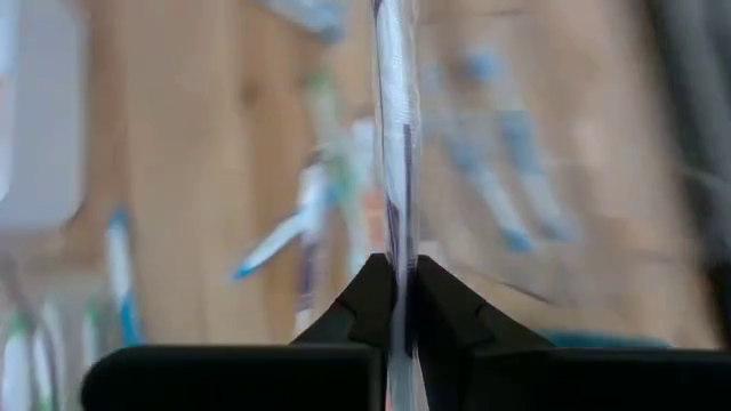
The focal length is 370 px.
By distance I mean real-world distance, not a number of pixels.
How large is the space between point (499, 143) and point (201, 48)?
261mm

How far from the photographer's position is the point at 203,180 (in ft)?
0.927

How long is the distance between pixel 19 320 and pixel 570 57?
1.608ft

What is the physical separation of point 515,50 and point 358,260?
24.2 centimetres

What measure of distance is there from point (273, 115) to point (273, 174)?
0.048 m

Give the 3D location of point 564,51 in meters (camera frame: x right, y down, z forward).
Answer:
(0.191, -0.148, 0.351)

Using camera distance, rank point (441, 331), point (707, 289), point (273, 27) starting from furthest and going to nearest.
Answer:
point (707, 289), point (273, 27), point (441, 331)

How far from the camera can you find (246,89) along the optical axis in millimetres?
296

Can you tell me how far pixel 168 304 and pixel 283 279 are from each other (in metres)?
0.084

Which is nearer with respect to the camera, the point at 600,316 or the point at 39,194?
the point at 39,194

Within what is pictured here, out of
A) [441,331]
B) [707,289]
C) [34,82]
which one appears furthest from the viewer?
[707,289]

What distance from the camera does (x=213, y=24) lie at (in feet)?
0.981

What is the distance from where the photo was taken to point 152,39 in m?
0.289

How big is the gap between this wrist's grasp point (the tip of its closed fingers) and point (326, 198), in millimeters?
186

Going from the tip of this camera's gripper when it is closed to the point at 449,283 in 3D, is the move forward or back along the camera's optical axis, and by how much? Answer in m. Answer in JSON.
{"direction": "back", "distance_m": 0.024}

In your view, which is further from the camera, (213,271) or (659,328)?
(659,328)

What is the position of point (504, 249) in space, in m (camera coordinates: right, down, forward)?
(0.118, 0.036, 0.314)

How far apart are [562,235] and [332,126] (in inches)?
8.69

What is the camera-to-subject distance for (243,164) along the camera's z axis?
28.9 cm

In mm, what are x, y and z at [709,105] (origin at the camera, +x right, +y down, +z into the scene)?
(329, -96, 351)

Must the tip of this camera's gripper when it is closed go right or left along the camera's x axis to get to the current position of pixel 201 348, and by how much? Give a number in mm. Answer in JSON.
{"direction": "left", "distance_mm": 26}

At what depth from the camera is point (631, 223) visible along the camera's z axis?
339 millimetres

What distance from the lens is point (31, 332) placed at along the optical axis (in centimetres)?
24.4

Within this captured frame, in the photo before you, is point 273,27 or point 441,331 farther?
point 273,27

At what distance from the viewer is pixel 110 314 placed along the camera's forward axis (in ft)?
0.834

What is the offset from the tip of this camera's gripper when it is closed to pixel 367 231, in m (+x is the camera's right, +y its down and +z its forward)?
(-0.009, 0.001, 0.188)

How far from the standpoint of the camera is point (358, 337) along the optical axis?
60 millimetres
